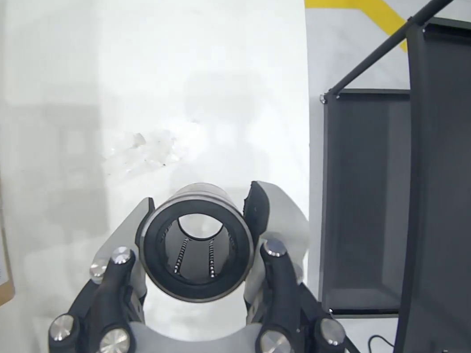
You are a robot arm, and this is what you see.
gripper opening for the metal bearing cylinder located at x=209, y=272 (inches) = 2.0
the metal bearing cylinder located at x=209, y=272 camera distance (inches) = 4.2
